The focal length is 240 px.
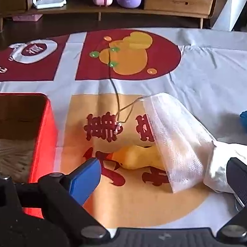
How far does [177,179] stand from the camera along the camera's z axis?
0.877 ft

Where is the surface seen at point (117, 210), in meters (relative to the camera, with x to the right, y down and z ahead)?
(-0.009, 0.097, 0.258)

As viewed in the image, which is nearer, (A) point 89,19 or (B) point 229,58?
(B) point 229,58

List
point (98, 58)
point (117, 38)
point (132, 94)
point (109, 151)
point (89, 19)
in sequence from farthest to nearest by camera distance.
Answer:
point (89, 19) > point (117, 38) > point (98, 58) > point (132, 94) > point (109, 151)

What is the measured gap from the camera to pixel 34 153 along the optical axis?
230 mm

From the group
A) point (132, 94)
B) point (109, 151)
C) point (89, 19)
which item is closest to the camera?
point (109, 151)

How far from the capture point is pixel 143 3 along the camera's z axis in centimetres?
154.3

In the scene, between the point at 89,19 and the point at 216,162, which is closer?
the point at 216,162

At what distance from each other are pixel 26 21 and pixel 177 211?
192.2cm

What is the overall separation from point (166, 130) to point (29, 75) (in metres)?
0.297

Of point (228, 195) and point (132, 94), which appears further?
point (132, 94)

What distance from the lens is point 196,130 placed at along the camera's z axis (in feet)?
0.917

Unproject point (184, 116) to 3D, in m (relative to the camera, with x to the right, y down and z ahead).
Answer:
(0.072, -0.008, 0.280)

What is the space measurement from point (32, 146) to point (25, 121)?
6.5 centimetres

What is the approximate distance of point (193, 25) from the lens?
1.674 meters

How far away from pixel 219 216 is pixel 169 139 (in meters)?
0.109

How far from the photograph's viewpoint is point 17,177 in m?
0.251

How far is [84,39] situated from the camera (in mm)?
530

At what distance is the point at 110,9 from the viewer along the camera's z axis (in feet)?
5.080

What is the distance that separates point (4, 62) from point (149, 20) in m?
1.474

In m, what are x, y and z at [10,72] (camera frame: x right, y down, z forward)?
(-0.229, -0.095, 0.435)

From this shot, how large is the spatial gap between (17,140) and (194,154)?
218 millimetres

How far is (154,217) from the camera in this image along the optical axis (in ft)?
0.825
